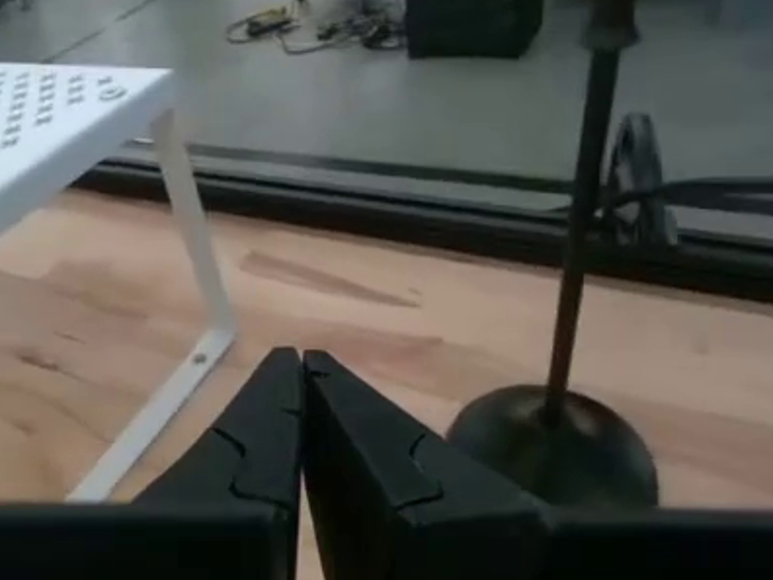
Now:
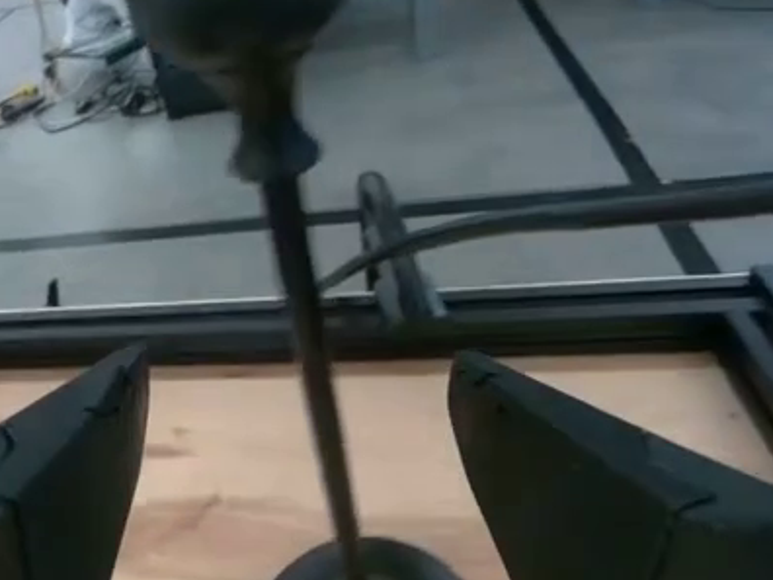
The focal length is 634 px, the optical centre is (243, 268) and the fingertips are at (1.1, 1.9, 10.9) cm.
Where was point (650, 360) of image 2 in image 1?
out of view
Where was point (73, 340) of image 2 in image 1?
[343, 207]
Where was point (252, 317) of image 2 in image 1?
[493, 216]
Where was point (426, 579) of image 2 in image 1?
[613, 422]
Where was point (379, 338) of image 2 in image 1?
[601, 253]
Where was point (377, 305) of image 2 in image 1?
[613, 225]
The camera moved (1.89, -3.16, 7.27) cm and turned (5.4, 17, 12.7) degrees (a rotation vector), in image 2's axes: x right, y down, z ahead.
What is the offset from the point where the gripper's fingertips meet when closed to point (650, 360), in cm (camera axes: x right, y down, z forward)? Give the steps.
Same point in image 1: out of view, so can't triangulate
Depth ≈ 21.8 cm
Right of the camera ≈ 14.2 cm
Down from the camera ≈ 3.2 cm
From the fingertips = (right, down, depth) − fingertips = (14.2, 3.2, 21.8) − (1.1, 1.9, 10.9) = (13.1, 1.3, 10.9) cm
Would the fingertips close on that exact spot? no
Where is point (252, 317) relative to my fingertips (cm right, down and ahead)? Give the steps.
Same point in image 1: (493, 216)
Lens distortion: small
With the camera's turn undone = (493, 216) rotated by (-5.4, -17, -12.7) degrees = (284, 247)
Parallax in y = 247 − 317 = -70 px
Pixels from centre = 247 − 268 = -21 px
Depth = (focal length × move down − pixels from centre × move ahead) ÷ parallax = (634 × (-3.16) − (-21) × 7.27) ÷ (-70) = (-2003.44 − (-152.67)) ÷ (-70) = -1850.77 ÷ (-70) = 26.4 cm
Right of the camera = (x − centre x) × depth ÷ focal length = (252 − 243) × 26.4 ÷ 634 = 0.4 cm
Down from the camera = (y − centre y) × depth ÷ focal length = (317 − 268) × 26.4 ÷ 634 = 2.0 cm
From the fingertips = (right, down, depth) − fingertips = (0.4, 2.0, 26.4) − (1.1, 1.9, 10.9) = (-0.7, 0.1, 15.5) cm
Would the fingertips close on that exact spot? no
